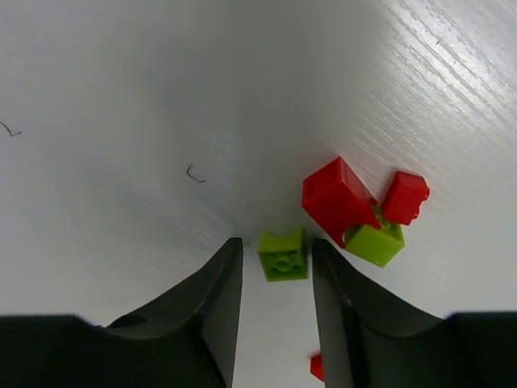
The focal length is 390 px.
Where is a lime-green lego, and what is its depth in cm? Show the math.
Position in the image: (282, 253)
Opposite edges: (260, 257), (305, 253)
Apparent span = √((305 − 260)² + (257 − 253)²) = 45 px
Physical span ≈ 1.7 cm
Distance from the camera = focal length × physical span ÷ apparent span = 390 × 1.7 ÷ 45 = 14.7 cm
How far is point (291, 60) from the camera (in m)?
0.11
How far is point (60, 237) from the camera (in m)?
0.16
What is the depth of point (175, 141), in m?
0.13
